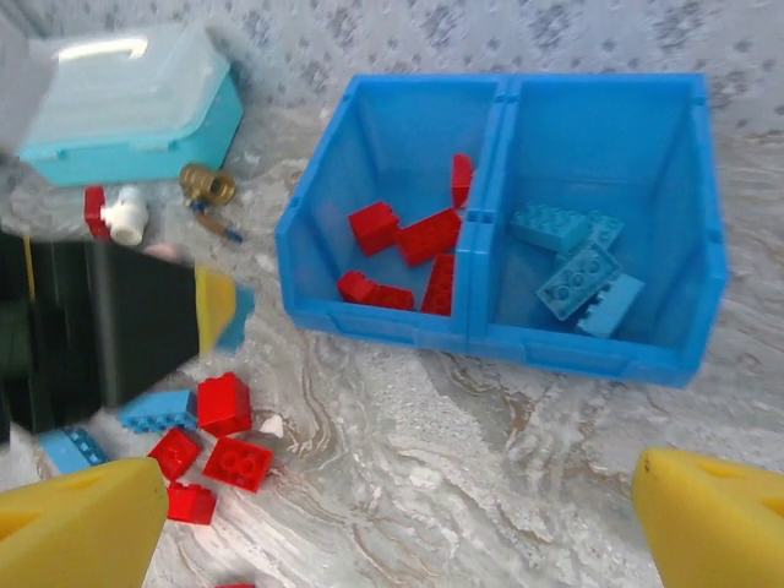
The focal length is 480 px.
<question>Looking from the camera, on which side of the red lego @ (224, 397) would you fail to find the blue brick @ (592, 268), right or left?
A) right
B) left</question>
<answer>B</answer>
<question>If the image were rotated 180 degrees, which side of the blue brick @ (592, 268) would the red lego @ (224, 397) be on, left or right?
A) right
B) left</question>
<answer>A</answer>
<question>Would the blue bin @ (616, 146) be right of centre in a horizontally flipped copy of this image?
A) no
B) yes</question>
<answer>A</answer>
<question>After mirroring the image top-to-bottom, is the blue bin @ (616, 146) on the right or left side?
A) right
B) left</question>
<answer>A</answer>
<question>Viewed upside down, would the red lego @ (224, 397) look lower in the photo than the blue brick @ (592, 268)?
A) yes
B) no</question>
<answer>B</answer>
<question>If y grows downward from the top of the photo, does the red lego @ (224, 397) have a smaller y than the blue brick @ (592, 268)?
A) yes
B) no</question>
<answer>B</answer>
